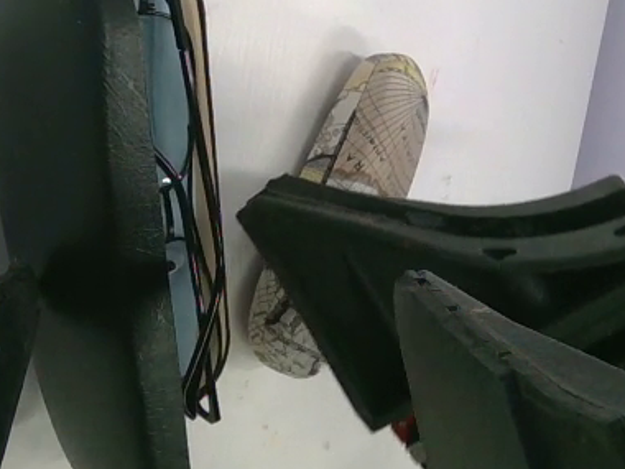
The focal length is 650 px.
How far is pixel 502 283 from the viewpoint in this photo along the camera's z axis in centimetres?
18.5

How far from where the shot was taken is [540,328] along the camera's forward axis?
182 millimetres

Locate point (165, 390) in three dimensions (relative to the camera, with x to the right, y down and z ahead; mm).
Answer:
(-33, 35, 143)

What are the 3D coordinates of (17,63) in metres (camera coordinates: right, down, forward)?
(-0.066, -0.038, 0.137)

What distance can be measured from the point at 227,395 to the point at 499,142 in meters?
0.32

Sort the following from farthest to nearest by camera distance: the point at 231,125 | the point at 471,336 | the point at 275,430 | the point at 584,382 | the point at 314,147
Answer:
the point at 275,430 → the point at 314,147 → the point at 231,125 → the point at 471,336 → the point at 584,382

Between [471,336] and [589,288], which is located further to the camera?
[589,288]

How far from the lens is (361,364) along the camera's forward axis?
0.21m

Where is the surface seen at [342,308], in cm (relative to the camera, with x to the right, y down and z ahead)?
(0.9, 2.3, 20.7)

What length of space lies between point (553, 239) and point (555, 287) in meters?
0.02

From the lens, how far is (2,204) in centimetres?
15.9

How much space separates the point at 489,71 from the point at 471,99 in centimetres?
3.5

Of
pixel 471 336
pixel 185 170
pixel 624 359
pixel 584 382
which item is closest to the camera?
pixel 584 382

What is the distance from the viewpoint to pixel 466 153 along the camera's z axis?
0.47 metres

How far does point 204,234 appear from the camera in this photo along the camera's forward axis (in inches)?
8.61

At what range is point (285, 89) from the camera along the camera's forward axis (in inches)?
11.03

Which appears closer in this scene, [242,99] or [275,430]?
[242,99]

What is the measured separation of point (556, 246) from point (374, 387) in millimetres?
68

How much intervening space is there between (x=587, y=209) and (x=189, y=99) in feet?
0.43

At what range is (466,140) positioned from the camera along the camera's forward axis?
462mm

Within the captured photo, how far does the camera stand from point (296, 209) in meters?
0.21

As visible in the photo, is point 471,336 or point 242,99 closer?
point 471,336

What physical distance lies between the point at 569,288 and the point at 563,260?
0.034 feet
